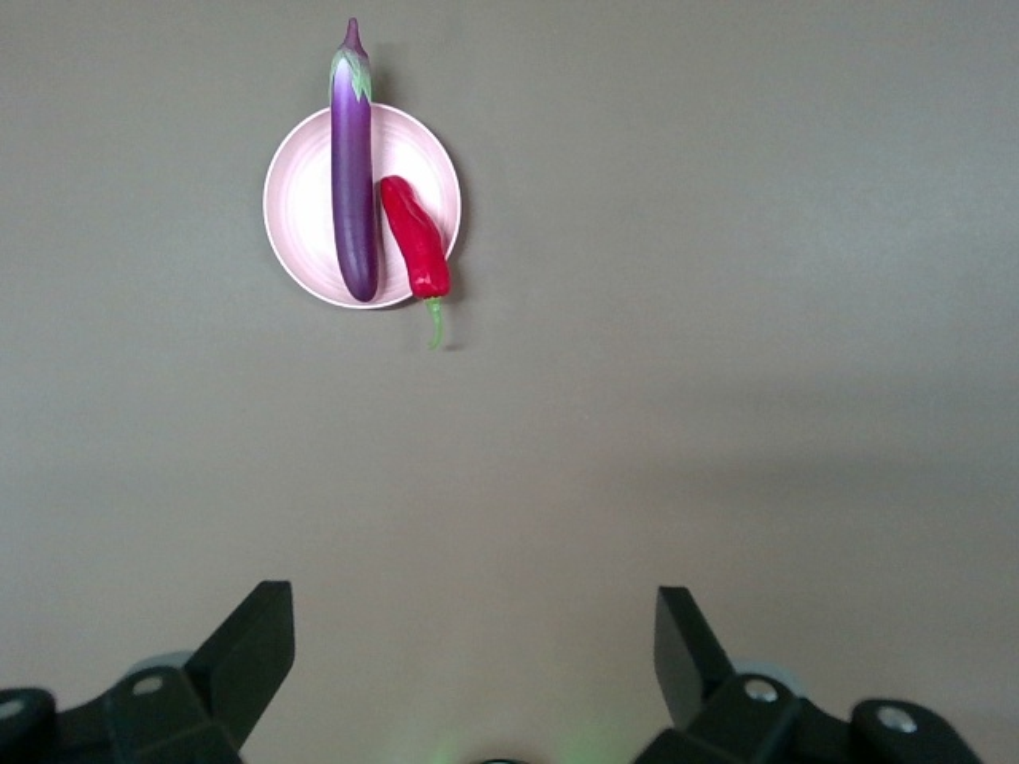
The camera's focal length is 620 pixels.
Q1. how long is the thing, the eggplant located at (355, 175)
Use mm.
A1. 237

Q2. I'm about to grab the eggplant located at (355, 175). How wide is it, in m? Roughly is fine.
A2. 0.04

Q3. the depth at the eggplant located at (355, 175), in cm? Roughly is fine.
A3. 57

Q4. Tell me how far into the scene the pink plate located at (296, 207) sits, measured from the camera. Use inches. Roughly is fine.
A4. 25

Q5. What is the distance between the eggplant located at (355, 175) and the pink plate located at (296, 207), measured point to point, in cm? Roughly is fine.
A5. 9

